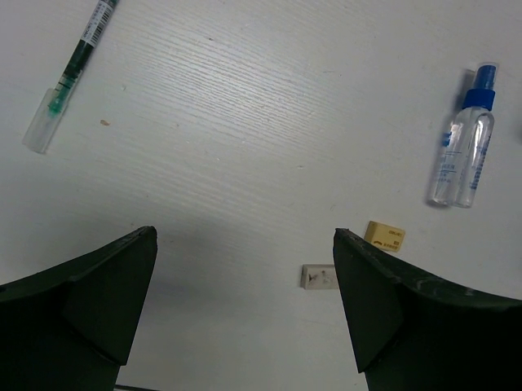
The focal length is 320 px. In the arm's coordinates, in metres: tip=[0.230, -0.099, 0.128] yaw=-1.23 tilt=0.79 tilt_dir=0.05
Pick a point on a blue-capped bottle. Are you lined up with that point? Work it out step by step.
Blue-capped bottle: pixel (461, 155)
Where the gripper would land if lowered straight down: (209, 200)
Error right in the image ≈ 0.222 m
Error up in the image ≈ 0.038 m
Image right, in the arm's axes = (cos(yaw), sin(yaw)) = (cos(-1.23), sin(-1.23)) = (0.334, -0.942)
Image up, in the arm's axes = (-sin(yaw), cos(yaw)) = (0.942, 0.334)
Move = error right × image right + error up × image up = 0.222 × (0.334, -0.942) + 0.038 × (0.942, 0.334) = (0.110, -0.196) m
New position = tip + move = (0.230, -0.099) + (0.110, -0.196) = (0.340, -0.295) m
Length of the move = √(0.110² + (-0.196)²) = 0.225 m
Lined up (within 0.02 m)? 0.225 ≥ 0.02, so no
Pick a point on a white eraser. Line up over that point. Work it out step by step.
White eraser: pixel (318, 276)
Where the gripper would land if lowered straight down: (209, 200)
Error right in the image ≈ 0.095 m
Error up in the image ≈ -0.070 m
Image right, in the arm's axes = (cos(yaw), sin(yaw)) = (cos(-1.23), sin(-1.23)) = (0.334, -0.942)
Image up, in the arm's axes = (-sin(yaw), cos(yaw)) = (0.942, 0.334)
Move = error right × image right + error up × image up = 0.095 × (0.334, -0.942) + (-0.070) × (0.942, 0.334) = (-0.034, -0.113) m
New position = tip + move = (0.230, -0.099) + (-0.034, -0.113) = (0.196, -0.212) m
Length of the move = √((-0.034)² + (-0.113)²) = 0.118 m
Already lined up (within 0.02 m)? 0.118 ≥ 0.02, so no
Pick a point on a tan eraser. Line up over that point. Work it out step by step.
Tan eraser: pixel (383, 235)
Where the gripper would land if lowered straight down: (209, 200)
Error right in the image ≈ 0.157 m
Error up in the image ≈ -0.034 m
Image right, in the arm's axes = (cos(yaw), sin(yaw)) = (cos(-1.23), sin(-1.23)) = (0.334, -0.942)
Image up, in the arm's axes = (-sin(yaw), cos(yaw)) = (0.942, 0.334)
Move = error right × image right + error up × image up = 0.157 × (0.334, -0.942) + (-0.034) × (0.942, 0.334) = (0.020, -0.159) m
New position = tip + move = (0.230, -0.099) + (0.020, -0.159) = (0.250, -0.258) m
Length of the move = √(0.020² + (-0.159)²) = 0.160 m
Already lined up (within 0.02 m)? 0.160 ≥ 0.02, so no
